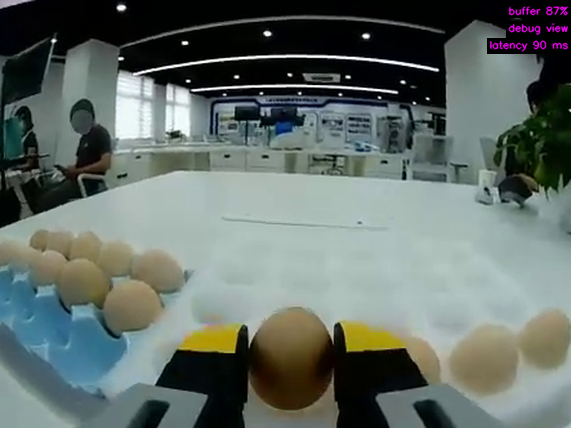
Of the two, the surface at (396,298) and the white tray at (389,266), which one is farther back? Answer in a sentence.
Depth comparison of the surface at (396,298) and the white tray at (389,266): the farther is the white tray at (389,266).

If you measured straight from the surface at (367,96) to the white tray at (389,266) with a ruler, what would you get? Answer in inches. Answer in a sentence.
As the crow flies, the surface at (367,96) to the white tray at (389,266) is 221.2 inches.

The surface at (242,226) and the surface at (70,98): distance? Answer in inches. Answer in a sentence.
Taking depth into account, the surface at (242,226) and the surface at (70,98) are 181.8 inches apart.

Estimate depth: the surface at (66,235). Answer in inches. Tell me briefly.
The depth of the surface at (66,235) is 8.4 inches.

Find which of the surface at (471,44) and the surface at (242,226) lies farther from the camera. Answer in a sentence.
Looking at the surface at (471,44) and the surface at (242,226), the one further back is the surface at (471,44).

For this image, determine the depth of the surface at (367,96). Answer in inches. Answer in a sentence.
The range from the camera to the surface at (367,96) is 198.1 inches.

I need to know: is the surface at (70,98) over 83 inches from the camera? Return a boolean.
True

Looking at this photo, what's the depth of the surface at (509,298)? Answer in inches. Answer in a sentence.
Measured from the camera, the surface at (509,298) is 6.4 inches away.

